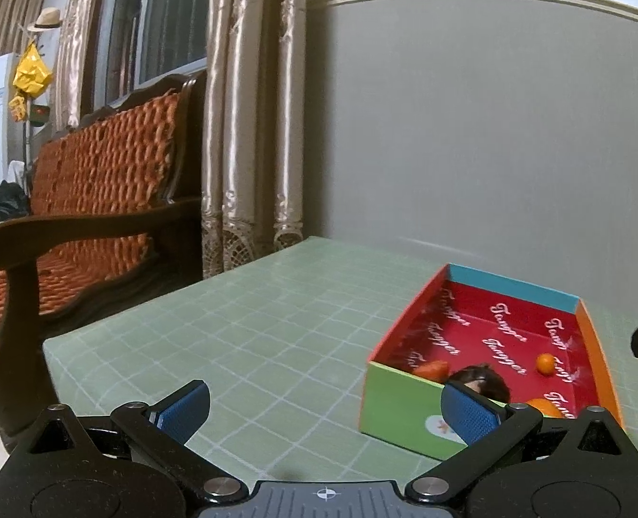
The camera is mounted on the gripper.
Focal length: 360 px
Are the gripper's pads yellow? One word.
Blue.

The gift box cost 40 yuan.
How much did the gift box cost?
The gift box cost 40 yuan.

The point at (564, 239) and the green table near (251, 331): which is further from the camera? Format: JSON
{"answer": "point at (564, 239)"}

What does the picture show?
A robot gripper faces a table with a green checked cloth and an open box holding a few fruit-like items, with a wooden bench and curtains behind.

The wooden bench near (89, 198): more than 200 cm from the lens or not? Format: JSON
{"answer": false}

